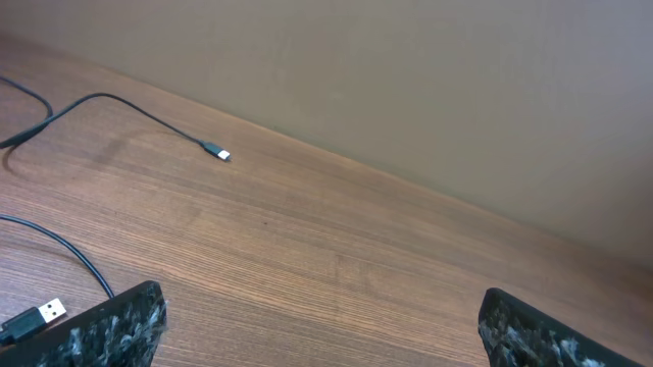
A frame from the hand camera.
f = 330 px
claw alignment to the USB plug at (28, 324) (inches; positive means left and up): [7.5, -4.0]
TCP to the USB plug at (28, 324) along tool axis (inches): 3.0
